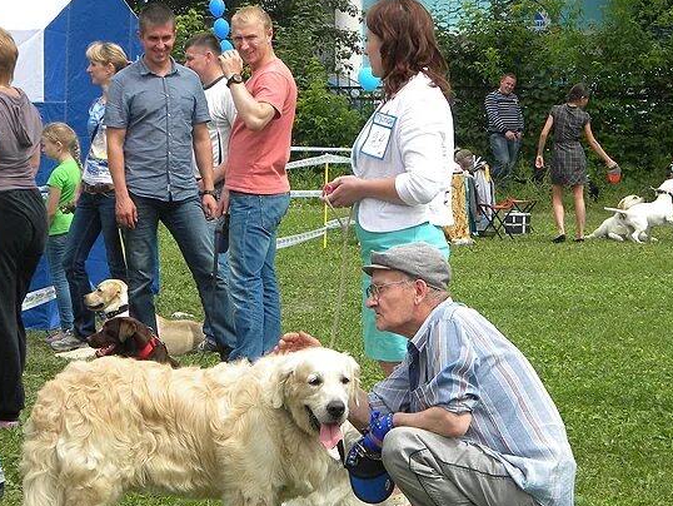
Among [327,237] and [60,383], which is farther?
[327,237]

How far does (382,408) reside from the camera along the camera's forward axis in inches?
185

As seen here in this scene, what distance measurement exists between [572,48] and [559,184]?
321 inches

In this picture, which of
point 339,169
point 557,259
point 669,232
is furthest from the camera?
point 339,169

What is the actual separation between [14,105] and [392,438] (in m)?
3.29

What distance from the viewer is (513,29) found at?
85.8 feet

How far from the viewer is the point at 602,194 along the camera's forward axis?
2391 centimetres

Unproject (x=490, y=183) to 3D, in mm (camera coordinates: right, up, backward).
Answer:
(2198, 987, -19362)

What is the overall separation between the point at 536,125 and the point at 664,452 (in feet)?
63.9

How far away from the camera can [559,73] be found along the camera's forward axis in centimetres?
2566

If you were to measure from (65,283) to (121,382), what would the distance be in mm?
5822

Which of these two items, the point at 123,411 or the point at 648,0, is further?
the point at 648,0

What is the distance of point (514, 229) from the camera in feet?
61.2

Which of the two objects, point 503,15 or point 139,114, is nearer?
point 139,114

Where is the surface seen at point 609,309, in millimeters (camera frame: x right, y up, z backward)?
(2323, -484, -11523)

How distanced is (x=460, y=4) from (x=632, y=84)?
4252 millimetres

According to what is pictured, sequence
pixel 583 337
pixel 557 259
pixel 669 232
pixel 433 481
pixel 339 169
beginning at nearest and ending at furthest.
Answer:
1. pixel 433 481
2. pixel 583 337
3. pixel 557 259
4. pixel 669 232
5. pixel 339 169

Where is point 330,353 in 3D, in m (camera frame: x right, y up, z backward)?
(-0.02, -0.34, -4.53)

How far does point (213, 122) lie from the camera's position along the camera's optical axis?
945 cm

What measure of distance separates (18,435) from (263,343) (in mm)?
1629

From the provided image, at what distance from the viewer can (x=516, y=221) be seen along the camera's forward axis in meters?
18.7

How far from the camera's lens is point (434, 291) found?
4.54m

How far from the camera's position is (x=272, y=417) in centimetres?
463
